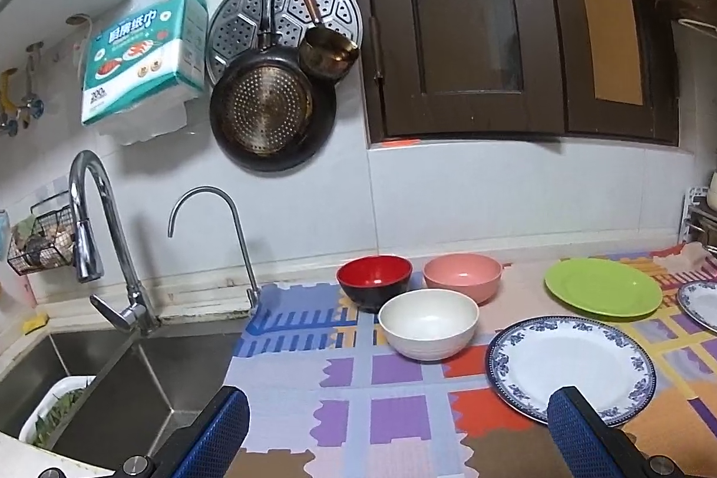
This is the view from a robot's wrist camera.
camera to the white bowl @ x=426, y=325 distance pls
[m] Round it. Looks like 0.48 m.
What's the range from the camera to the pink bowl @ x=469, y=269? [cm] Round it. 59 cm or so.
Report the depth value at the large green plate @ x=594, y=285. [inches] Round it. Roughly 22 in from the viewpoint.
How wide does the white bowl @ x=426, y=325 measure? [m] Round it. I'd put it at 0.12 m.
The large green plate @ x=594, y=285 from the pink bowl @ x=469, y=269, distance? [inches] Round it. It comes to 9 in.
